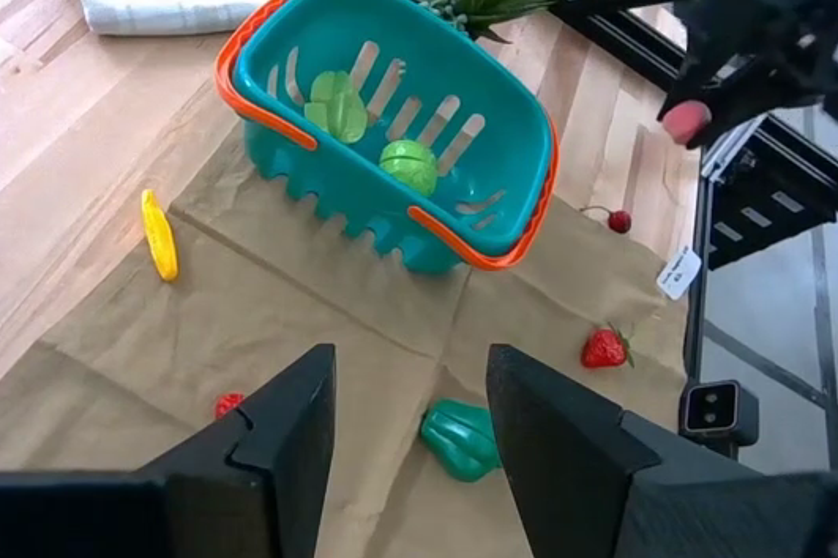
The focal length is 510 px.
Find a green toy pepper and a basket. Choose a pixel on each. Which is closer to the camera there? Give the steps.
Green toy pepper: pixel (456, 427), depth ~ 33.8 cm
Basket: pixel (442, 95), depth ~ 41.8 cm
Depths: 33.8 < 41.8
Answer: green toy pepper
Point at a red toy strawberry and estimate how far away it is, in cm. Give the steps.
Position in the image: (608, 347)
Edge pixels: (584, 347), (628, 345)
Span in pixels = sqrt((628 - 584)**2 + (347 - 345)**2) = 44 px
Real span ~ 3.6 cm
Distance = focal length * real span / span in pixels = 510 * 3.6 / 44 = 41.7 cm
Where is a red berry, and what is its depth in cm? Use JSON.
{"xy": [617, 221], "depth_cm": 50.8}
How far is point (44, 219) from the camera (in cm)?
32.2
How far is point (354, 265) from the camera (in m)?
0.389
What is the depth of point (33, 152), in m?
0.335
